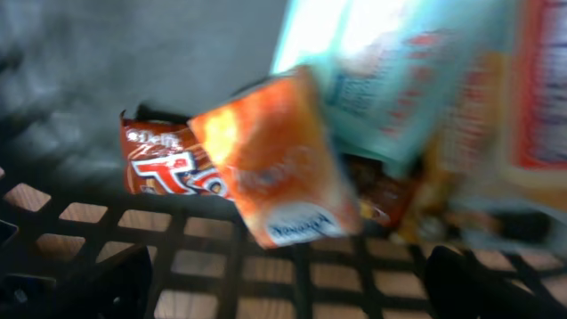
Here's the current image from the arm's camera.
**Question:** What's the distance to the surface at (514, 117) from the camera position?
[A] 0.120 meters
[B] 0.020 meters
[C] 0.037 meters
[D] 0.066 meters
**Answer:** A

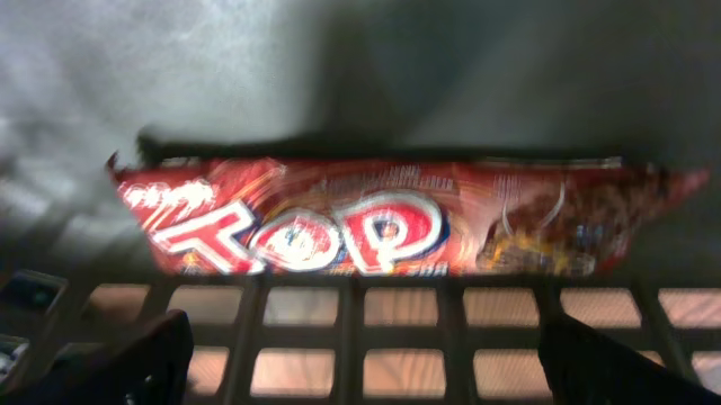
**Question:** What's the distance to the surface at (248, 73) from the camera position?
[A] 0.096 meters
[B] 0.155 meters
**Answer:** A

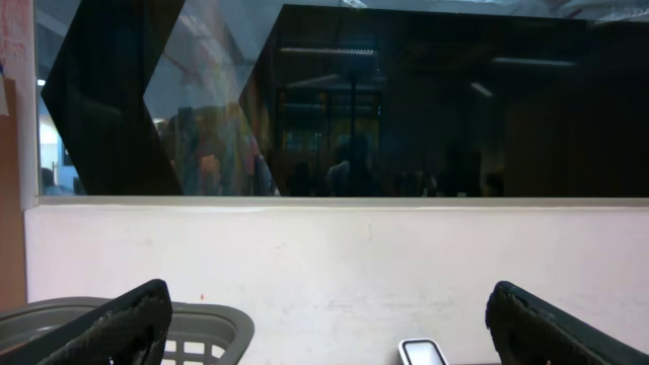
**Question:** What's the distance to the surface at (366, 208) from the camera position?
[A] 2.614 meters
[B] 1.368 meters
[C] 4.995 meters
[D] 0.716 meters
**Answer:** D

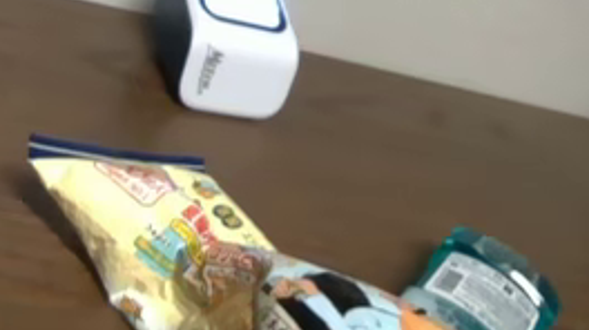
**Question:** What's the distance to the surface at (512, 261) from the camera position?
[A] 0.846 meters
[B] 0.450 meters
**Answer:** B

